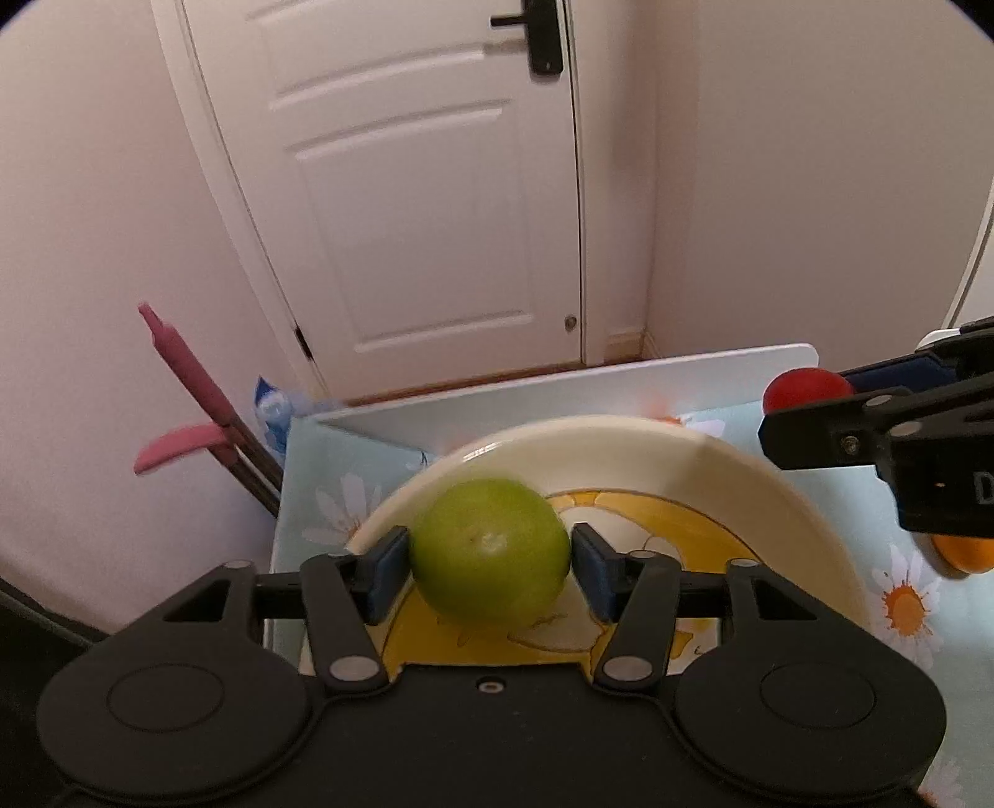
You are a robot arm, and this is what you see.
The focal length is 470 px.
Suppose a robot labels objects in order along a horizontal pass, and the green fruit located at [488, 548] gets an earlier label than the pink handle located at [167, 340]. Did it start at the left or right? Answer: Right.
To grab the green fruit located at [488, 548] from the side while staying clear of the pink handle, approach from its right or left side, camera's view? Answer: Right.
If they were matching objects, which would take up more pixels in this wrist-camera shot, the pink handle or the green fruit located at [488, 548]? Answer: The green fruit.
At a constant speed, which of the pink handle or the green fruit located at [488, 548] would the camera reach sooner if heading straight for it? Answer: The green fruit.
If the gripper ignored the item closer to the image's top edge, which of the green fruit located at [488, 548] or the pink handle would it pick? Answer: The green fruit.
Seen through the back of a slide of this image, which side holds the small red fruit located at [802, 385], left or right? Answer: Left.
